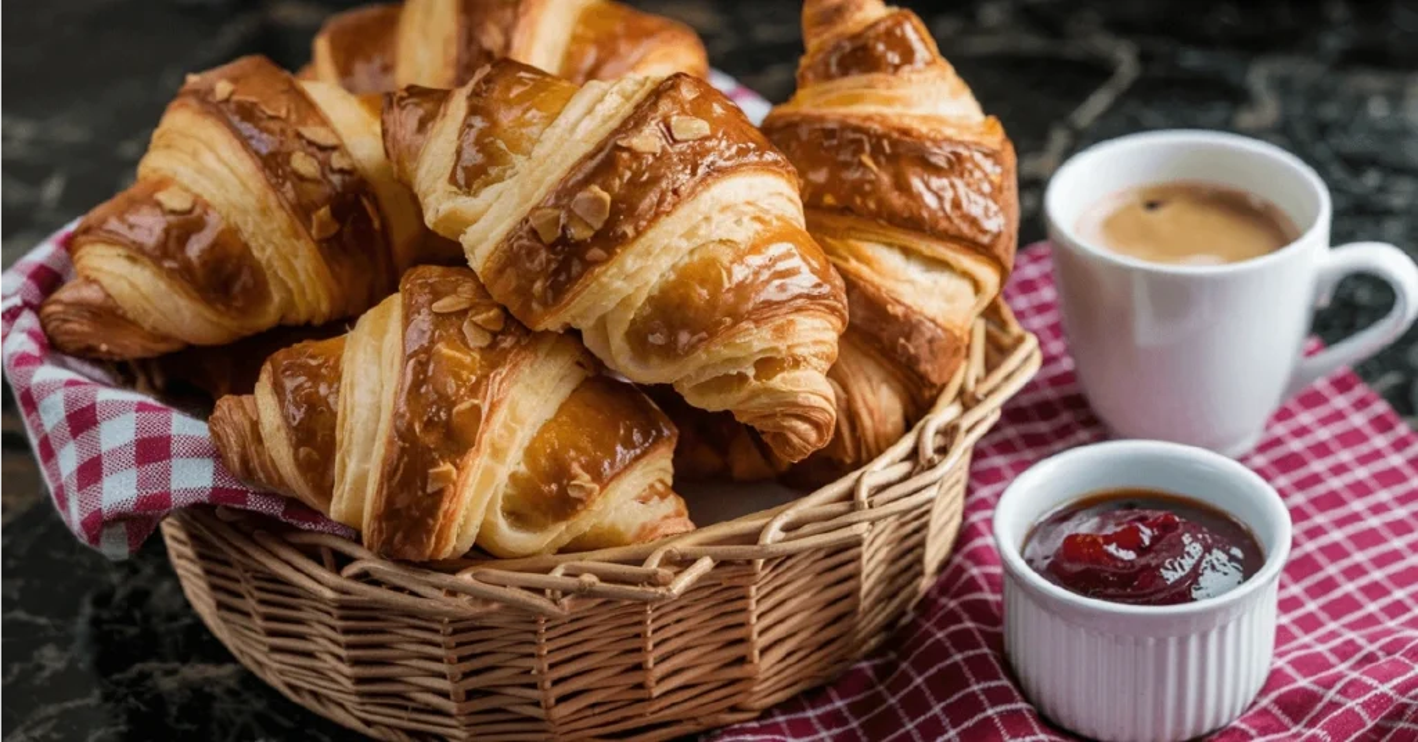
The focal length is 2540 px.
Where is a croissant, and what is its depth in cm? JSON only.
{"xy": [457, 432], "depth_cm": 64.0}
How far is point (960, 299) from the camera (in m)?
0.72
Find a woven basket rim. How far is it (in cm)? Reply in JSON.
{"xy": [669, 557], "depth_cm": 65.3}
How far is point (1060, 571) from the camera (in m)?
0.69
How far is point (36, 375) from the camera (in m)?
0.71
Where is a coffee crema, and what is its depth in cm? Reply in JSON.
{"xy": [1187, 223], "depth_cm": 80.5}
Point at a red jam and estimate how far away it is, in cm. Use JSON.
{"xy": [1143, 550], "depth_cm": 67.9}
